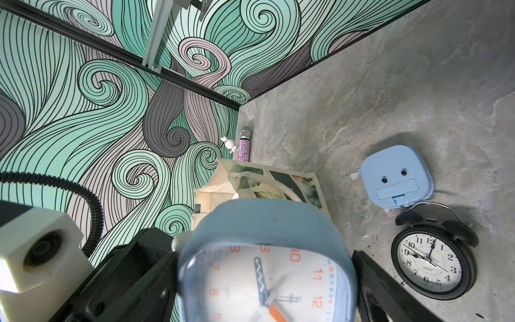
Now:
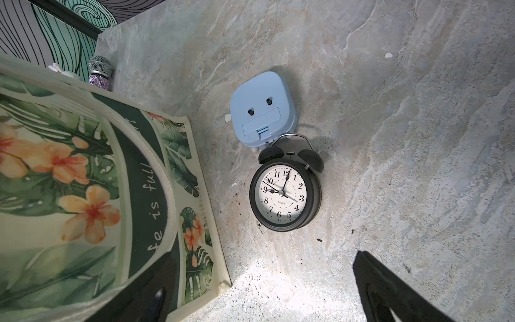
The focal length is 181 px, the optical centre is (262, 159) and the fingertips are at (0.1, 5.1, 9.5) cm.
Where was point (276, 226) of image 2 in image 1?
[425, 290]
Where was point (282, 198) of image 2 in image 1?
[428, 265]
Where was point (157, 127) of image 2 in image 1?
[301, 188]
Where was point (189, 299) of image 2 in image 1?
out of view
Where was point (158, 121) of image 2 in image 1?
[300, 182]
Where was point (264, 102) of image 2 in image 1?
[398, 173]
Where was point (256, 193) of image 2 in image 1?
[398, 255]
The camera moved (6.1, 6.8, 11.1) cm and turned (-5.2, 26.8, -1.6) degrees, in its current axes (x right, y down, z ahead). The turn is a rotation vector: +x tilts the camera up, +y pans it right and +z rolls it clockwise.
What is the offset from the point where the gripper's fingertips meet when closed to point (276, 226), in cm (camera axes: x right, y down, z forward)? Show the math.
In image 1: (425, 290)
Lens distortion: small
Corrected for the turn = (425, 290) rotated by (5.2, -26.8, 1.6) degrees = (305, 244)
Shift in x = 305 - 276 = 29 px
Pixels from centre = 305 - 262 = 43 px
Depth = (focal length * move right - pixels from centre * move ahead) / shift = (181 * 6.1 - 43 * 11.1) / 29 = (1104.1 - 477.3) / 29 = 626.8 / 29 = 21.6 cm
Right of the camera: about 1.7 cm
Down from the camera: about 7.4 cm
From the fingertips = (right, down, depth) - fingertips = (1.7, 7.4, 21.6) - (0.1, 5.1, 9.5) = (1.6, 2.3, 12.1) cm
Between the fingers? no
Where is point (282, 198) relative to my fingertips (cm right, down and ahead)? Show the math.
In image 1: (428, 265)
Lens distortion: small, but non-square pixels can throw off triangulation
Depth by eye: about 22.7 cm
Right of the camera: about 2.5 cm
Down from the camera: about 4.6 cm
From the fingertips = (right, down, depth) - fingertips = (2.5, 4.6, 22.7) - (0.1, 5.1, 9.5) = (2.4, -0.5, 13.2) cm
Between the fingers? no
